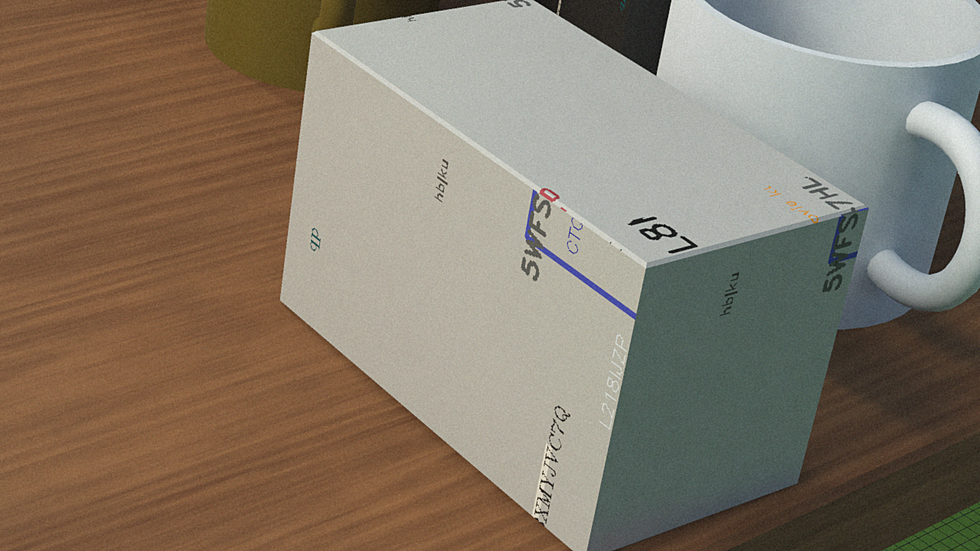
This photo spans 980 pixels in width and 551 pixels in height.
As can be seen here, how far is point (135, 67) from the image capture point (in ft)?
2.268

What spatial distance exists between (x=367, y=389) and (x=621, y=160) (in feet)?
0.302

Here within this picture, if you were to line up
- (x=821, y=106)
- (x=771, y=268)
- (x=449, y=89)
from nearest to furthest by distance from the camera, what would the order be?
(x=771, y=268) → (x=449, y=89) → (x=821, y=106)

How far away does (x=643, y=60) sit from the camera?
0.667m

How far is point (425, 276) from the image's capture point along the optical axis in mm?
527

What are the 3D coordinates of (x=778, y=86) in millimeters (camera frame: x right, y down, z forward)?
(74, -49, 580)

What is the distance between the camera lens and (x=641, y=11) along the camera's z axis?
659mm

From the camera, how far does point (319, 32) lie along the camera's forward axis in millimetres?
543

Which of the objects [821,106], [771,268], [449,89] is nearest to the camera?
[771,268]

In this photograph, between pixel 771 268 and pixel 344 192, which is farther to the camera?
pixel 344 192

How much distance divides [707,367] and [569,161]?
0.181ft

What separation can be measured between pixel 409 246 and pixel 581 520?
0.259 ft

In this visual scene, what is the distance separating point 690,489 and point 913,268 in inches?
4.71

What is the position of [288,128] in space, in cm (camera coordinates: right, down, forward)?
(-6.0, -4.4, 67.0)

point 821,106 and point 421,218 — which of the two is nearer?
point 421,218

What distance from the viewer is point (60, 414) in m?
0.522

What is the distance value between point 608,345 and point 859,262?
0.145 meters

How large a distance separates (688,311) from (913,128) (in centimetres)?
13.0

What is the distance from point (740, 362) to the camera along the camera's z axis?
1.647ft

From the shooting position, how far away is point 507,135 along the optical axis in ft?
1.668

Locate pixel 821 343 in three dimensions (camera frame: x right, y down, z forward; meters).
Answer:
(0.076, 0.016, 0.519)

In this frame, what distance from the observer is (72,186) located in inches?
24.36
